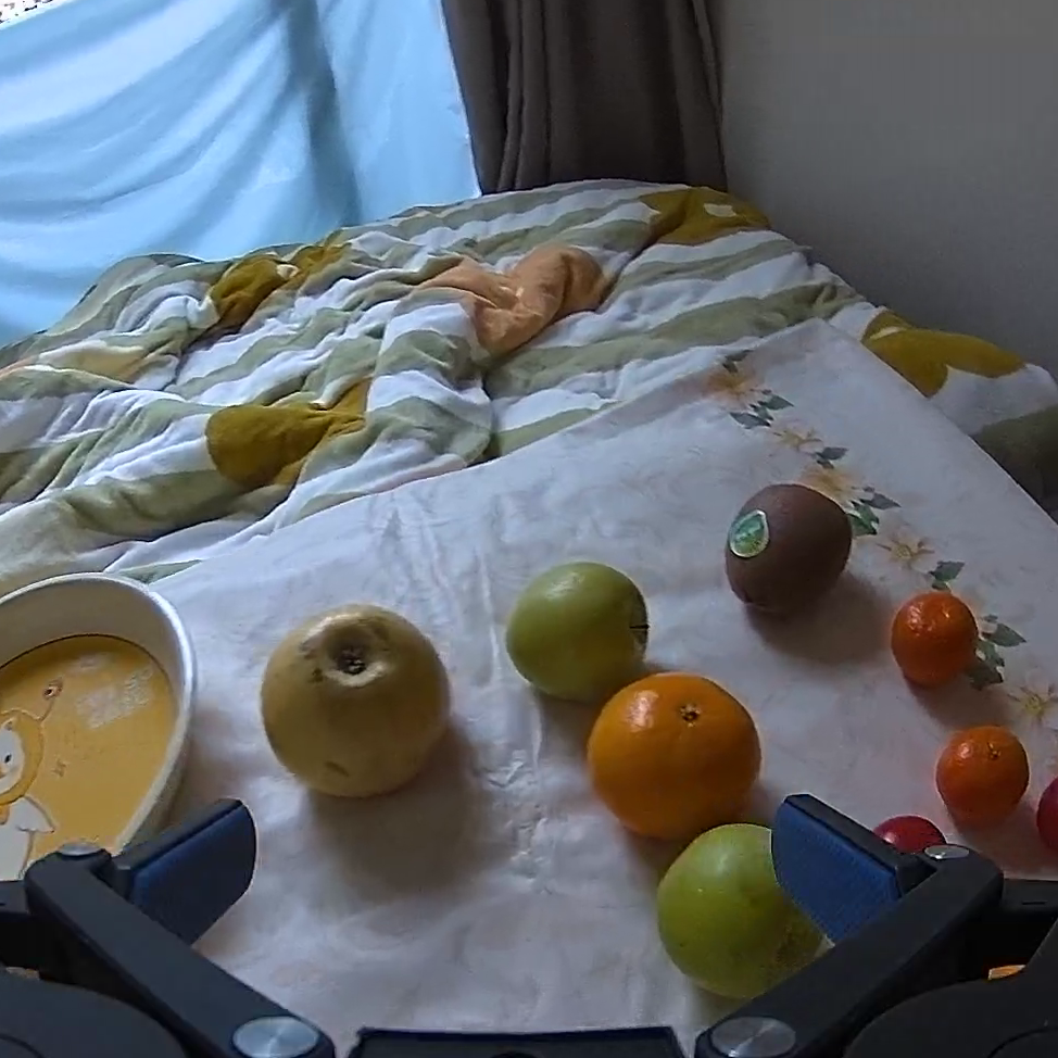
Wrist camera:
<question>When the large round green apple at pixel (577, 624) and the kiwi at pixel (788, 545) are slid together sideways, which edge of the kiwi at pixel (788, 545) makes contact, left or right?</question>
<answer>left</answer>
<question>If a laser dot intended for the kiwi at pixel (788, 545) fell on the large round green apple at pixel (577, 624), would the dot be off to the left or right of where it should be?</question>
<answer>left</answer>
